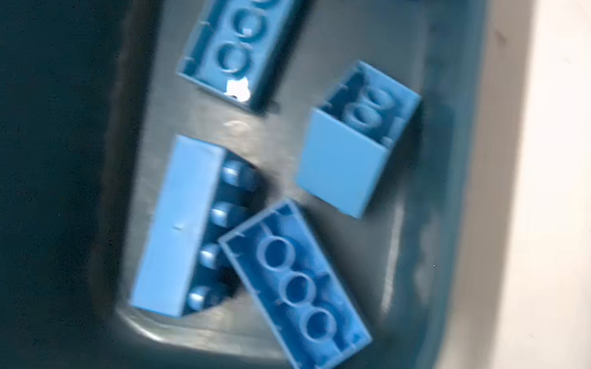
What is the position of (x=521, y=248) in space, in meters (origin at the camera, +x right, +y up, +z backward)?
(0.106, -0.028, -0.191)

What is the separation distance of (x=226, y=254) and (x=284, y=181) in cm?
4.2

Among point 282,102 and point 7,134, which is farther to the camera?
point 282,102

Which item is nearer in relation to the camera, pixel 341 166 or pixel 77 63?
pixel 341 166

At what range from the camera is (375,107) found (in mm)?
188

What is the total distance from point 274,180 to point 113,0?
0.099 meters

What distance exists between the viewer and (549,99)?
19.7cm

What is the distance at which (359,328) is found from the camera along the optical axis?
0.589 ft

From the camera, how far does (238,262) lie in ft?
0.613

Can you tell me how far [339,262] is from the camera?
204 millimetres

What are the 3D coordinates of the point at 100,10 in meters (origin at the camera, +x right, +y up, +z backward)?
(-0.077, 0.067, -0.222)

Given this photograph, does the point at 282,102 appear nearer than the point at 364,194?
No

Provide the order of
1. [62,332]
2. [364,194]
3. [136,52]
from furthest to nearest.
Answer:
[136,52], [62,332], [364,194]

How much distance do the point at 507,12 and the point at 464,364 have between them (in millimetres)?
161

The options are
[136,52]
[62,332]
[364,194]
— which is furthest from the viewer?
[136,52]

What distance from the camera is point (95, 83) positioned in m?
0.222

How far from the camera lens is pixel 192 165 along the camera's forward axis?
0.189m

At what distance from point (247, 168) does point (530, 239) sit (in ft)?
0.431

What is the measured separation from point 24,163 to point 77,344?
6.8 centimetres

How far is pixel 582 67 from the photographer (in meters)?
0.195

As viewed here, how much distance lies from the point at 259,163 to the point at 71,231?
79 mm

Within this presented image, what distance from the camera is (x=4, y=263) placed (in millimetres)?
189

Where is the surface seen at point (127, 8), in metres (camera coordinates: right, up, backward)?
(-0.069, 0.072, -0.232)
